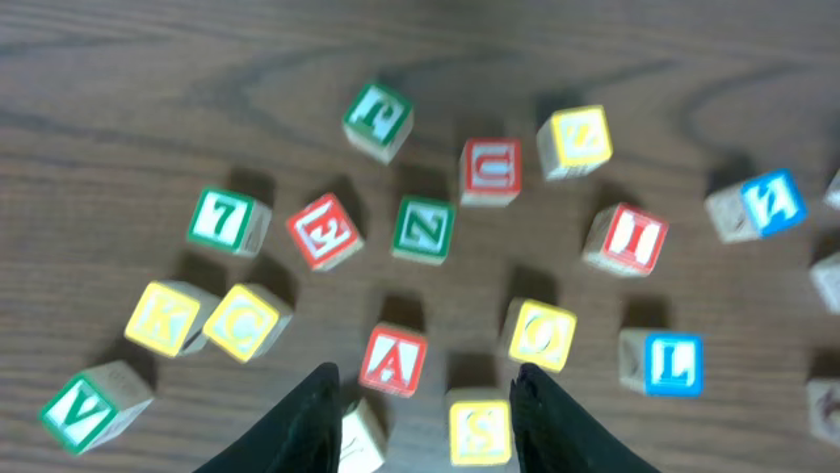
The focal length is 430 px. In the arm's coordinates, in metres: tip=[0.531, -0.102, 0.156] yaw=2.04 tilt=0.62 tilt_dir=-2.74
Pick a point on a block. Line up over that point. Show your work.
Block: pixel (100, 401)
Going straight down, the gripper lands at: (408, 341)
Error right in the image ≈ -0.155 m
Error up in the image ≈ -0.032 m
Image right, in the arm's axes = (cos(yaw), sin(yaw)) = (cos(2.04), sin(2.04)) = (-0.452, 0.892)
Image up, in the arm's axes = (-sin(yaw), cos(yaw)) = (-0.892, -0.452)
Move = error right × image right + error up × image up = -0.155 × (-0.452, 0.892) + (-0.032) × (-0.892, -0.452) = (0.099, -0.124) m
Target = tip + move = (0.531, -0.102) + (0.099, -0.124) = (0.630, -0.226) m
Length of the move = √(0.099² + (-0.124)²) = 0.159 m
Lined up already (within 0.02 m)? 0.159 ≥ 0.02, so no
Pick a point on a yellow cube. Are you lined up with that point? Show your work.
Yellow cube: pixel (246, 323)
Going straight down, the gripper lands at: (408, 341)
Error right in the image ≈ -0.084 m
Error up in the image ≈ 0.008 m
Image right, in the arm's axes = (cos(yaw), sin(yaw)) = (cos(2.04), sin(2.04)) = (-0.452, 0.892)
Image up, in the arm's axes = (-sin(yaw), cos(yaw)) = (-0.892, -0.452)
Move = error right × image right + error up × image up = -0.084 × (-0.452, 0.892) + 0.008 × (-0.892, -0.452) = (0.031, -0.079) m
Target = tip + move = (0.531, -0.102) + (0.031, -0.079) = (0.562, -0.181) m
Length of the move = √(0.031² + (-0.079)²) = 0.085 m
Lined up (within 0.02 m)? 0.085 ≥ 0.02, so no
